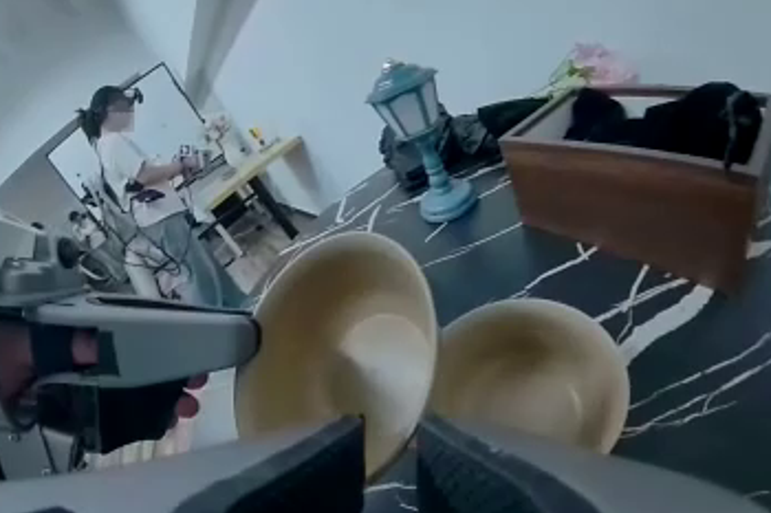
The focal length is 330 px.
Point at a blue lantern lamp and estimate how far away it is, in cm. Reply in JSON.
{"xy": [402, 97], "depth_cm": 31.6}
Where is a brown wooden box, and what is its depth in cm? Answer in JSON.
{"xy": [681, 214], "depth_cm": 17.1}
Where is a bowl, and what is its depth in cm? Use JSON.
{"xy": [534, 366], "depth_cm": 19.2}
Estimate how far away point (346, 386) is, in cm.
15.8
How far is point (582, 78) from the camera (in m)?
0.364
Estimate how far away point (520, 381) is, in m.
0.193
